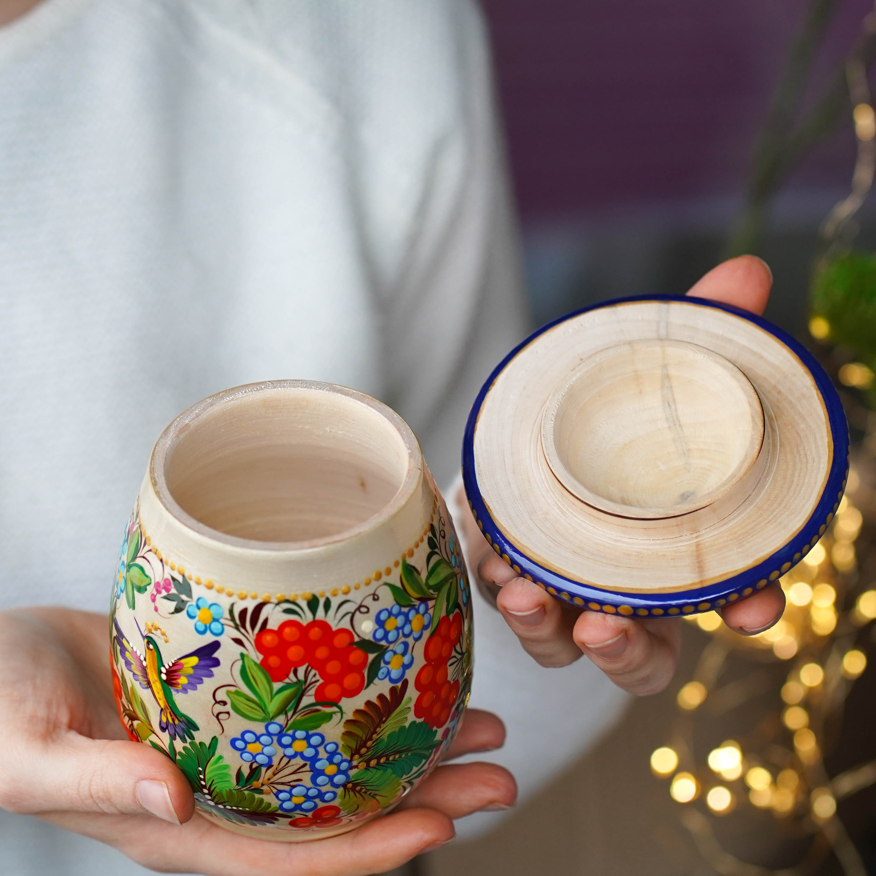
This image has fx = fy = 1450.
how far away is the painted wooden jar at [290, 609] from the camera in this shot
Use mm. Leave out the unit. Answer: 316
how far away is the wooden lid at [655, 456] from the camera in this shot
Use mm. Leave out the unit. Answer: 408
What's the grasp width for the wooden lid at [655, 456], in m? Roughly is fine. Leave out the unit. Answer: 0.10
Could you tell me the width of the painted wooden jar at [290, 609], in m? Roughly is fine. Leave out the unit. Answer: 0.08
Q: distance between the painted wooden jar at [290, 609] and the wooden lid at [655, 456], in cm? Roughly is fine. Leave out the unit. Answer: 13
